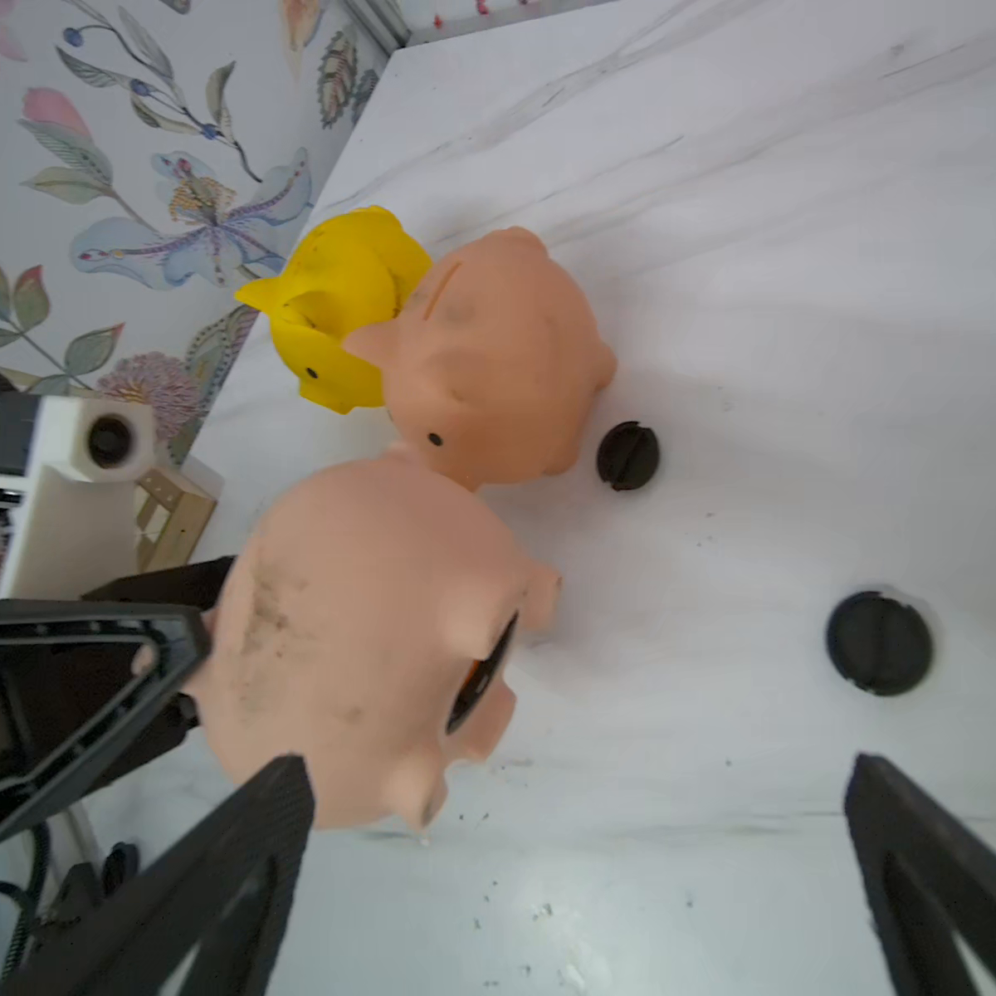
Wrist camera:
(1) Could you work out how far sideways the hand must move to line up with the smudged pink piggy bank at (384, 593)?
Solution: 56 millimetres to the left.
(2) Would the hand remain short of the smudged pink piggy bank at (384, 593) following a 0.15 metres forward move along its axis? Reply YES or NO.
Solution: NO.
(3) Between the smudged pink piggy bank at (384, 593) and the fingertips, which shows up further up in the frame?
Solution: The smudged pink piggy bank at (384, 593).
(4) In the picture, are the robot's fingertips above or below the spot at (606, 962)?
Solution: Above.
